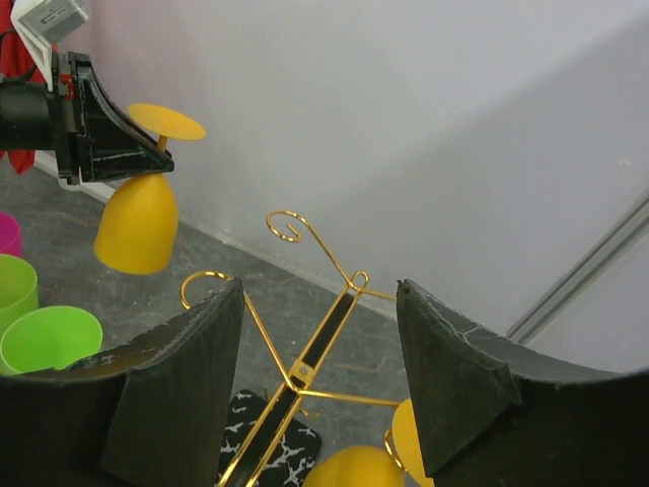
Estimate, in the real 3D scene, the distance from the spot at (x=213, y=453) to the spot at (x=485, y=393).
75 mm
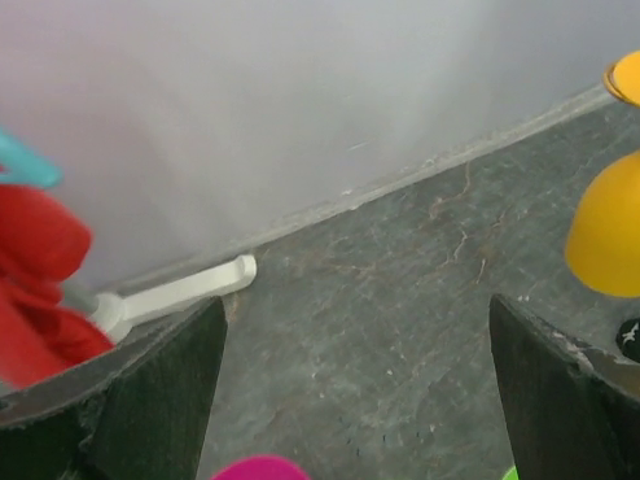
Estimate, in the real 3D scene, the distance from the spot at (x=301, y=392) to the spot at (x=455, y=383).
156 mm
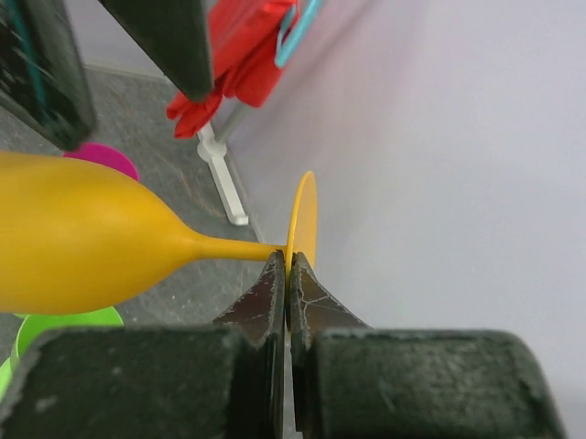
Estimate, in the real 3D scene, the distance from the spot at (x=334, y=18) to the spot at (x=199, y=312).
536 mm
